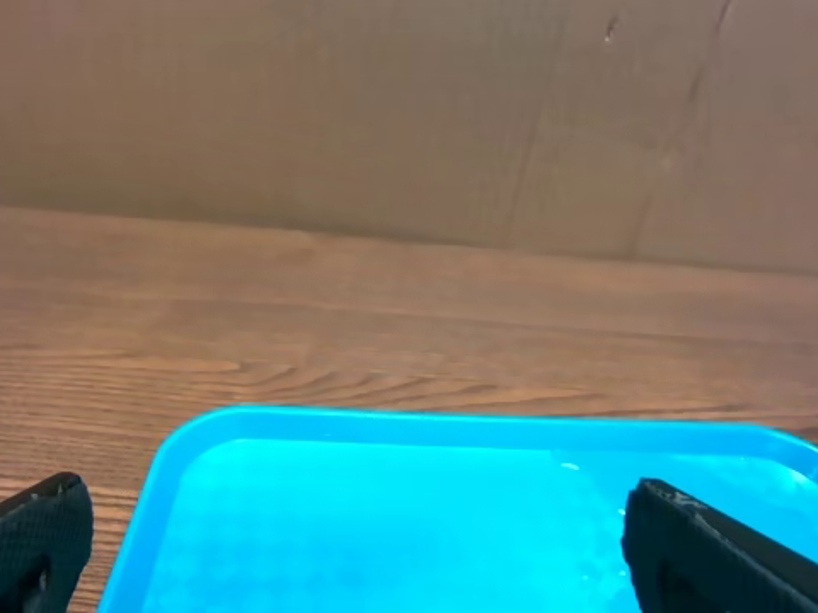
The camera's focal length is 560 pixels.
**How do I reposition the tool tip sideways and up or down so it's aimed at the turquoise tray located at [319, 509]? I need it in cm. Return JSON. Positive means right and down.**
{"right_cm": -2.0, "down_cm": 15.1}

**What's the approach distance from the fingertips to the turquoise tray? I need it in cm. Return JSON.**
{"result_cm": 14.4}

